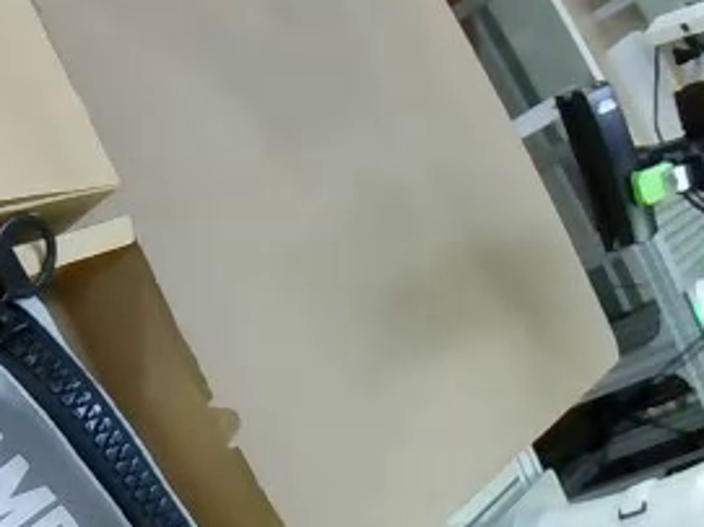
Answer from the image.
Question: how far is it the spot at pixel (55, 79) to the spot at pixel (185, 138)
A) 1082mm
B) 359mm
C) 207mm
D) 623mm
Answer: C

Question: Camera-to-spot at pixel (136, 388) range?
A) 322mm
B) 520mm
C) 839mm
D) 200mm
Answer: B

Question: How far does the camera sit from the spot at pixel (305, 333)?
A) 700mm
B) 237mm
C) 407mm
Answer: A

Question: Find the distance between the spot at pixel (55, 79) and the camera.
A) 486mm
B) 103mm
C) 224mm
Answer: A

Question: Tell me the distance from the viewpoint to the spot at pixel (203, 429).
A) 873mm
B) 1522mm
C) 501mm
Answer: C

